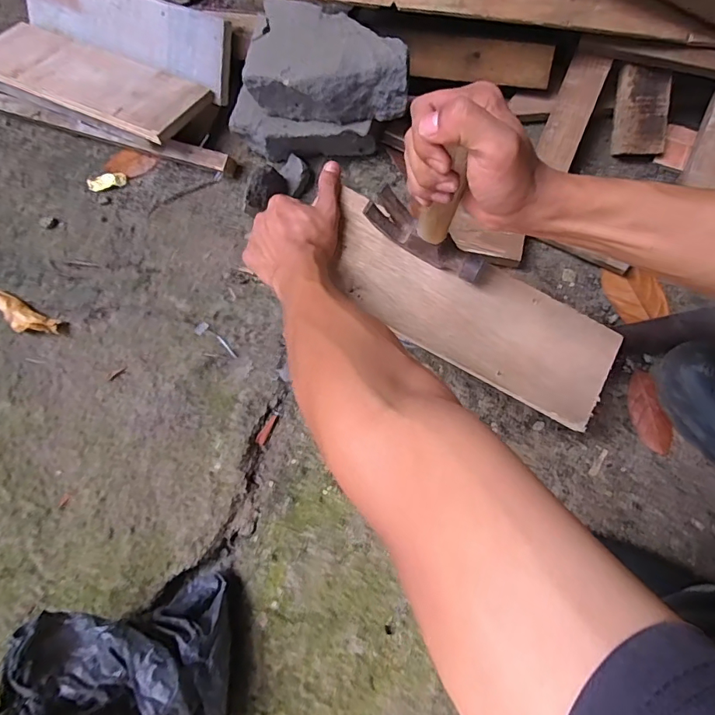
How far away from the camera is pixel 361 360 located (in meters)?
0.258

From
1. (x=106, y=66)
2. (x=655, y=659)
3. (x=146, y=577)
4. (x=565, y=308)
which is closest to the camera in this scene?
(x=655, y=659)

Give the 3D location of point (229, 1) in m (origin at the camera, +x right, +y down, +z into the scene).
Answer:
(-0.207, -0.583, 0.746)

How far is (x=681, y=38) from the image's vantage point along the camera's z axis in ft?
1.631

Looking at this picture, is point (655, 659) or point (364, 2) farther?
point (364, 2)

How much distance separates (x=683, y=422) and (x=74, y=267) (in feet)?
2.721

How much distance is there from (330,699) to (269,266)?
47.3 cm

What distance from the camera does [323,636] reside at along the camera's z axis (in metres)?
0.573

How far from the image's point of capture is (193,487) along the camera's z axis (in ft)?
2.075

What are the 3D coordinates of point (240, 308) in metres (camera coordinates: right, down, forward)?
(-0.156, -0.071, 0.664)

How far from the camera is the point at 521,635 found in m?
0.150

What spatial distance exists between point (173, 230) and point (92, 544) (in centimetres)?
41.5

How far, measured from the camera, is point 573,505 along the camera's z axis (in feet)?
1.844

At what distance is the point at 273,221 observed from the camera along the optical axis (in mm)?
461

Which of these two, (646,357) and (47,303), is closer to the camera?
(646,357)

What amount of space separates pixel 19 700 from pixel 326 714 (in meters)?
0.291

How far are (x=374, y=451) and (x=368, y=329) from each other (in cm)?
9.6

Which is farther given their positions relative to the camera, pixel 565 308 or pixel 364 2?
pixel 364 2

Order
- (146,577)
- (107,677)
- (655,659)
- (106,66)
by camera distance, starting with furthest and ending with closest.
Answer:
(106,66), (146,577), (107,677), (655,659)

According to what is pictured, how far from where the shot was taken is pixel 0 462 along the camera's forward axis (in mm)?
662

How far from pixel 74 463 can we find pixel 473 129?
63.7cm

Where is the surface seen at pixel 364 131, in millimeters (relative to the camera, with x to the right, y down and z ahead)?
(10, -302, 605)

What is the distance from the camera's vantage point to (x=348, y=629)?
573mm
